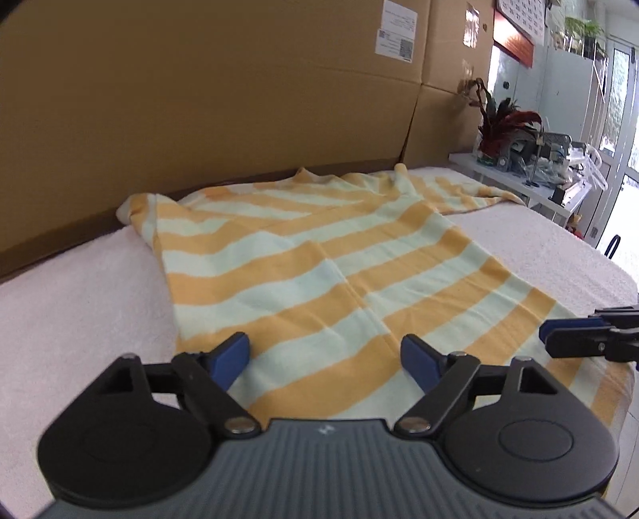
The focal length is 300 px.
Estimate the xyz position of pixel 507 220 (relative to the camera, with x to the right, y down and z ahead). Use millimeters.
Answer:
(241, -63, 349)

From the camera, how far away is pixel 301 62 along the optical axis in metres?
0.285

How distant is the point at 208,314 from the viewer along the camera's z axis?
16.6 cm

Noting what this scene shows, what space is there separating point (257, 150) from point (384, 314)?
0.252m

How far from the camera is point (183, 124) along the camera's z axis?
259 mm

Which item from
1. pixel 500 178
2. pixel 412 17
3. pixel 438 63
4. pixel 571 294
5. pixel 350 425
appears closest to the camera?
pixel 350 425

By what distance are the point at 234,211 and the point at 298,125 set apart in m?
0.145

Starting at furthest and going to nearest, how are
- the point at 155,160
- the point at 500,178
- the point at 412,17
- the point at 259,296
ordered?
the point at 500,178 → the point at 412,17 → the point at 155,160 → the point at 259,296

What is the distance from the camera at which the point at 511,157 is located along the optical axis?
0.532 metres

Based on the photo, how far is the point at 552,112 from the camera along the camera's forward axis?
30.36 inches

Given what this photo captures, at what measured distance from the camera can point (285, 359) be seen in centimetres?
15.0

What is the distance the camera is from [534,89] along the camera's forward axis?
2.445 ft

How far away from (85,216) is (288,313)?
261 millimetres

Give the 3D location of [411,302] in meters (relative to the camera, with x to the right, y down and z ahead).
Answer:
(0.058, 0.025, 0.205)

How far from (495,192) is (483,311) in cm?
27.5

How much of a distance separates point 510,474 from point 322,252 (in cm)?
19.9

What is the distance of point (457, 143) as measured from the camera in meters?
0.582

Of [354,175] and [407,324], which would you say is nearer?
[407,324]

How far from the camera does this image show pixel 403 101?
405 millimetres

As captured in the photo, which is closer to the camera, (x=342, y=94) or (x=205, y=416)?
(x=205, y=416)

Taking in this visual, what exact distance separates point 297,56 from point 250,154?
130mm

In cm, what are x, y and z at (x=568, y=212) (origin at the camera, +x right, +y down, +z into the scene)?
(44.2, -10.0, 41.5)

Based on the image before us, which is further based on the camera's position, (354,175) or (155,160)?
(354,175)
